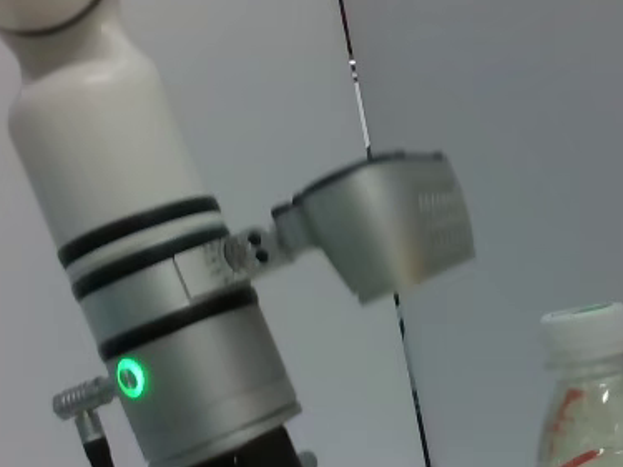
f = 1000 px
The direct distance between the surface at (402, 25) and the surface at (409, 150) works out to 105 millimetres.
As the crow flies, the surface at (178, 10) to the surface at (7, 439) is 383 millimetres.
The camera depth at the surface at (409, 150) is 885 millimetres.
